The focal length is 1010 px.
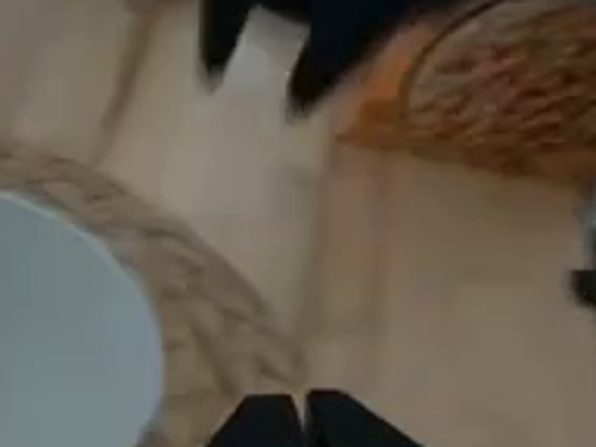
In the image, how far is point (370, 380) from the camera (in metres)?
0.542

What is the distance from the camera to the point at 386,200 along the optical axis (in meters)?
0.655

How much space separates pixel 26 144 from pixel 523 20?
0.993ft

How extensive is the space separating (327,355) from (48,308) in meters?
0.179

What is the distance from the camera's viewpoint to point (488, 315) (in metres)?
0.618

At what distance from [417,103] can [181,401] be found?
27.8 cm

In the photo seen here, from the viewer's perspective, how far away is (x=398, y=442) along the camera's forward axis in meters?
0.090

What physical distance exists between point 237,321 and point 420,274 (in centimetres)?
14.2

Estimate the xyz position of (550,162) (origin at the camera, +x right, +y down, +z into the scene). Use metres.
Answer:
(0.175, -0.041, 0.721)

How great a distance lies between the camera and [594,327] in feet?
2.132

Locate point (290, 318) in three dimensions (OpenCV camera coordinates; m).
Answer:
(-0.005, 0.052, 0.550)

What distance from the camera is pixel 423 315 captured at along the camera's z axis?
1.951 ft

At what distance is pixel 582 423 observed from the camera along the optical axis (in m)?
0.585

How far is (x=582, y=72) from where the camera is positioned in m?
0.660

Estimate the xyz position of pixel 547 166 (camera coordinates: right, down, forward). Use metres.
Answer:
(0.173, -0.039, 0.724)

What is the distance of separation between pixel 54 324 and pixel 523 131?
1.281ft

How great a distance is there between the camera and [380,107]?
65.7cm

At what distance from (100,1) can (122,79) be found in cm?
8.1
